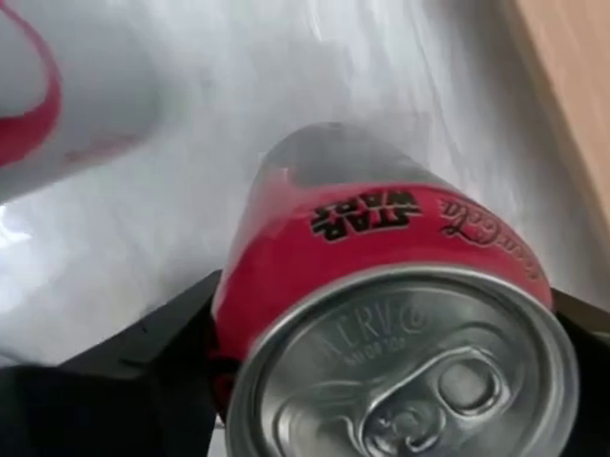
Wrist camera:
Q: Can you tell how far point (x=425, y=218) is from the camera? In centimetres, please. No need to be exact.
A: 6 centimetres.
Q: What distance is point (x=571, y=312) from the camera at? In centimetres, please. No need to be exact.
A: 8 centimetres.
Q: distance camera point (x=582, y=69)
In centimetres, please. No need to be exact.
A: 14 centimetres.
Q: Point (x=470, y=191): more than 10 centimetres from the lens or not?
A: Yes.
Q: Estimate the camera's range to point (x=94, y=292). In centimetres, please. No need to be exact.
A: 22 centimetres.
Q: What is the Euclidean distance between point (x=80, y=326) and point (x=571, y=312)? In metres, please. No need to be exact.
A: 0.22 metres.
